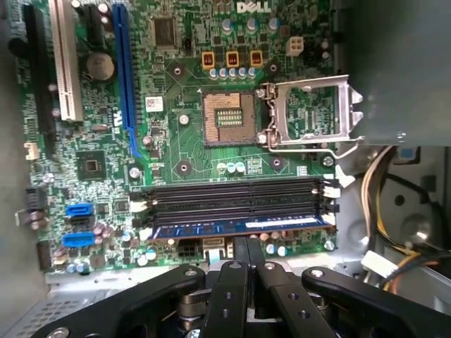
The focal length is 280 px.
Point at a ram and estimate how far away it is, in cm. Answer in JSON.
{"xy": [239, 227], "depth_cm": 21.1}
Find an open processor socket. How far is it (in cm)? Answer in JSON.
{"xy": [229, 116], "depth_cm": 22.0}
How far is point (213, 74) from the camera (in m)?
0.212
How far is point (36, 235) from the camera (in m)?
0.219
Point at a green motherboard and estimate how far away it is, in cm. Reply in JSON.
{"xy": [184, 141], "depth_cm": 22.1}
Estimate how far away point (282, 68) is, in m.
0.219
